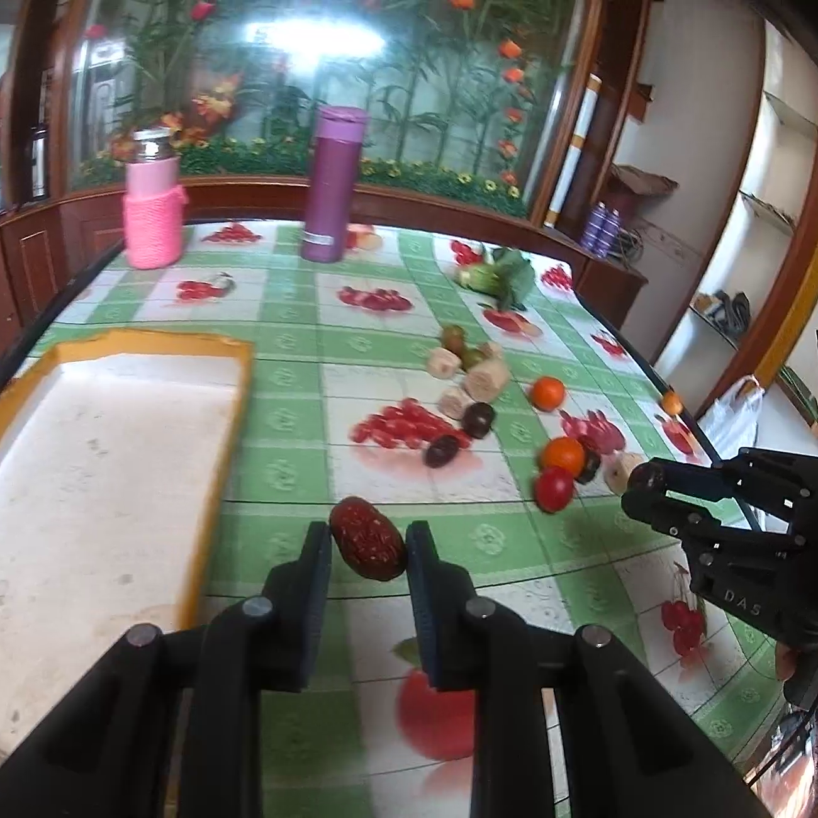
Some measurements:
1. If you cut the photo vertically between the small orange at column 670, row 402 and the pink-sleeved jar at column 152, row 197, would the pink-sleeved jar at column 152, row 197 be on the left-hand piece? Format: JSON
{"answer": "yes"}
2. Mirror this picture across its vertical midline: is the red tomato at column 553, row 491 now right or left of centre? Format: JSON
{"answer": "left"}
3. Stretching a string straight from the camera to each, which of the red date at column 370, row 547 or the pink-sleeved jar at column 152, row 197 needs less string? Format: JSON
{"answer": "the red date"}
4. If the pink-sleeved jar at column 152, row 197 had to be moved to sit on the centre marker, should it go left or right? Format: JSON
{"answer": "right"}
5. Looking from the camera, should the label 'the small orange at column 670, row 402 is on the right of the red date at column 370, row 547' be rejected? Format: JSON
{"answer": "no"}
6. If the image is revealed gradually from the bottom up, which of the purple bottle at column 332, row 181 or the small orange at column 670, row 402 appears last? Format: JSON
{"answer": "the purple bottle"}
